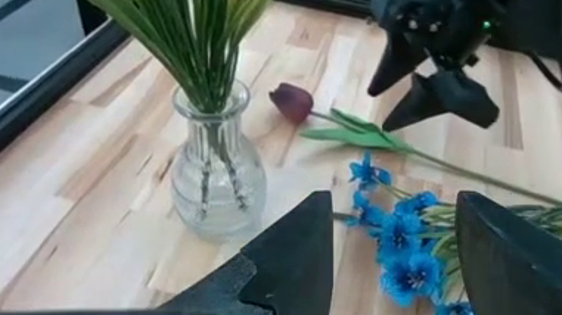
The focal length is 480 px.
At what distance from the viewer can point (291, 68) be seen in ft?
1.94

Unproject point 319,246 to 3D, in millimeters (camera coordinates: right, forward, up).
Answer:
(7, 84, -15)

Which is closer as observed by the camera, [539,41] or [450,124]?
[539,41]

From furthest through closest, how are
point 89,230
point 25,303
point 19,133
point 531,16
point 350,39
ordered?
point 350,39 > point 19,133 > point 89,230 > point 25,303 > point 531,16

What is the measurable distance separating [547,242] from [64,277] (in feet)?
1.25

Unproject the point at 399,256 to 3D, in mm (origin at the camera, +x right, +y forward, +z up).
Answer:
(82, 324, -68)

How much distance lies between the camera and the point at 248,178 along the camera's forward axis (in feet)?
1.26

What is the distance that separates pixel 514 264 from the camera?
0.07 meters

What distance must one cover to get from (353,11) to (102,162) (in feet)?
1.35

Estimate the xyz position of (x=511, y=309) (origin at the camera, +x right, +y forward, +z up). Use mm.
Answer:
(38, 74, -25)

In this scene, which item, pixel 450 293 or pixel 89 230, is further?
pixel 89 230

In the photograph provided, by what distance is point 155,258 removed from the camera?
40.0cm

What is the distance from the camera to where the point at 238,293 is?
2.56 inches

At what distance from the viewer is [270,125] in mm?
514

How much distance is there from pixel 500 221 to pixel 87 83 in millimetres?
542

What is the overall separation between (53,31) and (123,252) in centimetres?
206.3

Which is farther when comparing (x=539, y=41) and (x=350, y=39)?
(x=350, y=39)

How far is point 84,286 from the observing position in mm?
383

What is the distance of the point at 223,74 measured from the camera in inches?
12.51

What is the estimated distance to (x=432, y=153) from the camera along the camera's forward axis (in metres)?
0.49

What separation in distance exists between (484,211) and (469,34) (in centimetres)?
32.7

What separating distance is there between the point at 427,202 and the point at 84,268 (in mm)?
270

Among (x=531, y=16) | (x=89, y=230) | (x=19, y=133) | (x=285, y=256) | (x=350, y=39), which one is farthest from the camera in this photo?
(x=350, y=39)
